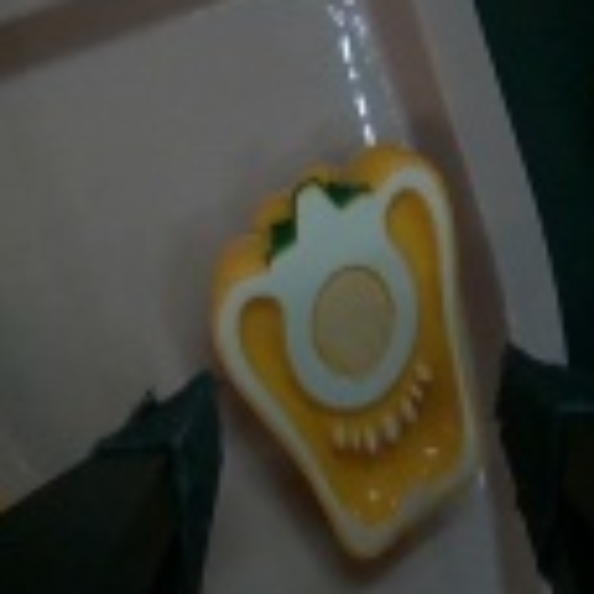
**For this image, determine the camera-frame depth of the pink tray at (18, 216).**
182 mm.

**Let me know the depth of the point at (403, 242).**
168 mm.

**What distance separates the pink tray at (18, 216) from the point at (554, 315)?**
123 mm.

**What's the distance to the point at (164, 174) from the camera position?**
186 mm.

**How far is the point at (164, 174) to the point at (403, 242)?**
56 mm.

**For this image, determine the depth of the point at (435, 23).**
186 mm.

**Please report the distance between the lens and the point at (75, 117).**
184 mm.

